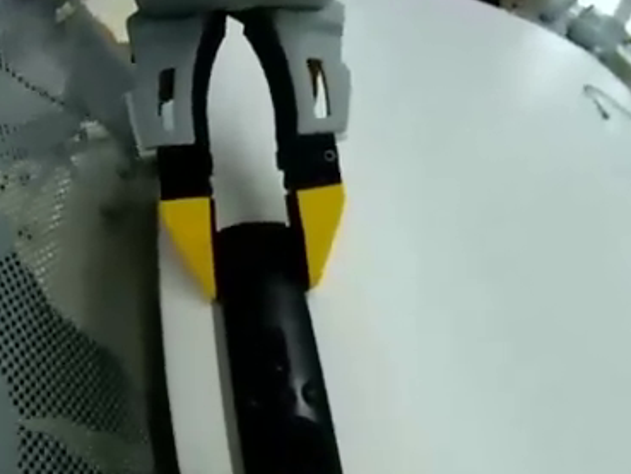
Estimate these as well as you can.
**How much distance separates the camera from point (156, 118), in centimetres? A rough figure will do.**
The camera sees point (156, 118) at a depth of 13 cm.

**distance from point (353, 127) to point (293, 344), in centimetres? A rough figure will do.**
The estimated distance from point (293, 344) to point (353, 127) is 17 cm.

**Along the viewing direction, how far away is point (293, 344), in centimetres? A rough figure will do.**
Along the camera's viewing axis, point (293, 344) is 14 cm out.

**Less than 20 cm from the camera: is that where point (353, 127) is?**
No

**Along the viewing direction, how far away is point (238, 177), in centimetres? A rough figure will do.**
The z-distance from the camera to point (238, 177) is 21 cm.

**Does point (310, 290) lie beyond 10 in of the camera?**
No

